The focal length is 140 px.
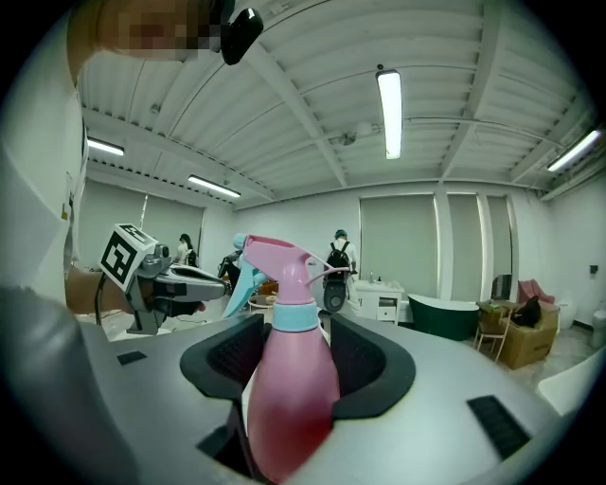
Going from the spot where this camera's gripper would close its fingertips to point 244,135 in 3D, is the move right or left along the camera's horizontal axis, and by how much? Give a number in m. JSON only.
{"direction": "left", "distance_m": 0.792}

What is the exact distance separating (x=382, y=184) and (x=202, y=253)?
492.7cm

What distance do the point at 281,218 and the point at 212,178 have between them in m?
1.917

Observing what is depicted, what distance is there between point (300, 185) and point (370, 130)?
2092 millimetres

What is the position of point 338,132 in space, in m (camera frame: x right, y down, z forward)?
(0.455, -1.372, 1.487)

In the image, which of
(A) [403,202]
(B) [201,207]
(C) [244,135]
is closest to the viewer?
(C) [244,135]

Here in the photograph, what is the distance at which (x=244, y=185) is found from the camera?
2787 mm

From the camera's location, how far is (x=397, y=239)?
2448 millimetres

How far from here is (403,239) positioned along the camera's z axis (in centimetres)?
238.4

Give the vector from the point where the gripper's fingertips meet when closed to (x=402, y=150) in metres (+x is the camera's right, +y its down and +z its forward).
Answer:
(1.548, -1.464, 1.579)

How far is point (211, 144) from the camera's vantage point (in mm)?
1732

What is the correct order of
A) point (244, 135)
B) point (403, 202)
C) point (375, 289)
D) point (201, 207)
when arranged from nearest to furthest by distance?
point (244, 135) → point (375, 289) → point (403, 202) → point (201, 207)

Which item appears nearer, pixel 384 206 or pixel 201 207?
pixel 384 206

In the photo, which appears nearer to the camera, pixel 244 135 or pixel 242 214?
pixel 244 135

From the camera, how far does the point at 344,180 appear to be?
2.492 m

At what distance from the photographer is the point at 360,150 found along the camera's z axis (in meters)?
1.880

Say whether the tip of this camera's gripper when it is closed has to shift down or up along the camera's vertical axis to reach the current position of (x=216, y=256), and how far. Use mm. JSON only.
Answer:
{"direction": "down", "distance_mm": 370}

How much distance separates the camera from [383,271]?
2.519 m

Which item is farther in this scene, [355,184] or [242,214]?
[242,214]

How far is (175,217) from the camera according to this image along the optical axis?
3.171m

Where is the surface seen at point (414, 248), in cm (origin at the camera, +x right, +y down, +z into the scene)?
(210.6, 11.3, 227.5)

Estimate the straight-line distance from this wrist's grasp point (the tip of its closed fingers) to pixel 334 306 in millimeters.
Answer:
2013

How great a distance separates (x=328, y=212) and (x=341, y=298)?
188.2 cm

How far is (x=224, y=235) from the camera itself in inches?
168.71

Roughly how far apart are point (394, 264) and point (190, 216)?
5246mm

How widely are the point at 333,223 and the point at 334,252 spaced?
4.032 feet

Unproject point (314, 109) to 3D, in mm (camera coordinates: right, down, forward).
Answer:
(147, -1503, 1263)
